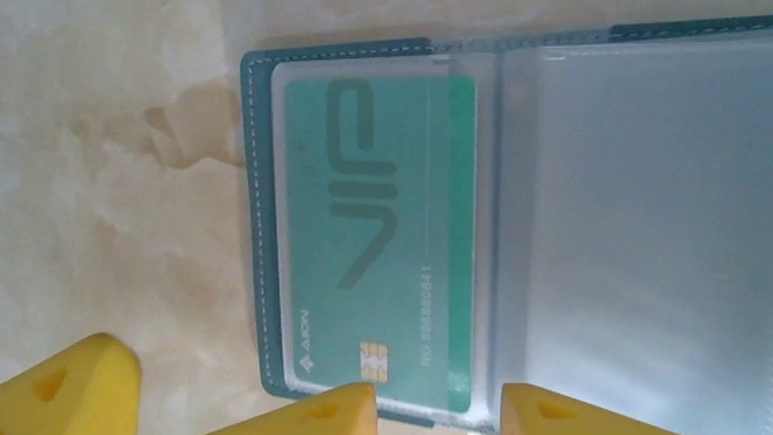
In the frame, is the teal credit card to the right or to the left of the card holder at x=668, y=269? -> Left
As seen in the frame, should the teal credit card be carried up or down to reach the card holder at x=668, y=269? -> Down
